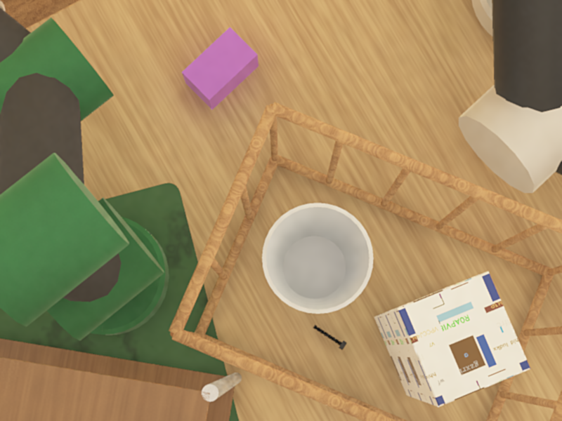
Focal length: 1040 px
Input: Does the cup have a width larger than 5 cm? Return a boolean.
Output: true
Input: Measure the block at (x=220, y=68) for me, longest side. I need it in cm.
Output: roughly 6.0 cm
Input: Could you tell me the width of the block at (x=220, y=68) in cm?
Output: roughly 4.2 cm
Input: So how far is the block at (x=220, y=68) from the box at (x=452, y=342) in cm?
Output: roughly 32.3 cm
